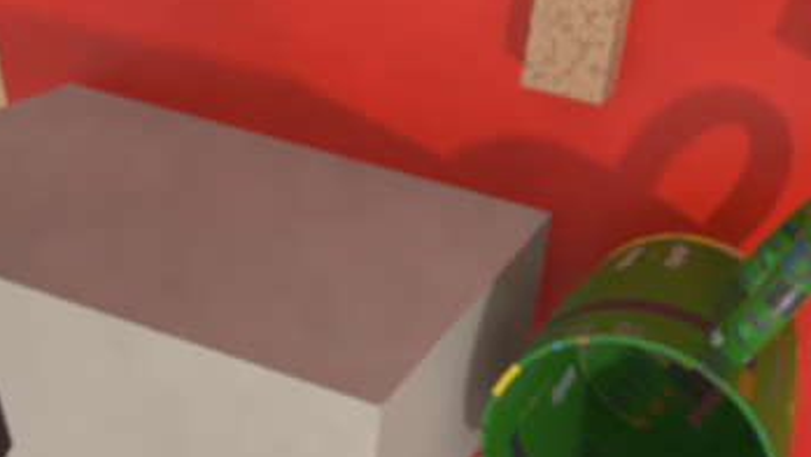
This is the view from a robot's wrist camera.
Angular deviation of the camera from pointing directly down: 33°
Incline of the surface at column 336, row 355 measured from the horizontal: 90°
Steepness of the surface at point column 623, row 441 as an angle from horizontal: 86°
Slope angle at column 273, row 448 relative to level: 0°
